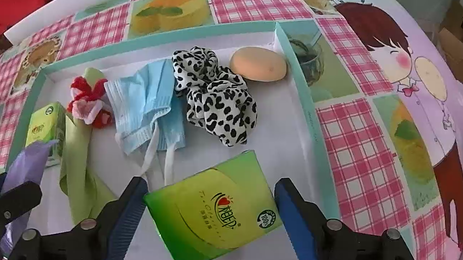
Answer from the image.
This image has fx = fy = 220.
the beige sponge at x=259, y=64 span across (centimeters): 4.9
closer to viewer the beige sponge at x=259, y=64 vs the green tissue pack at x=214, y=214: green tissue pack
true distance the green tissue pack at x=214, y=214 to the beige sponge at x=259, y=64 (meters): 0.121
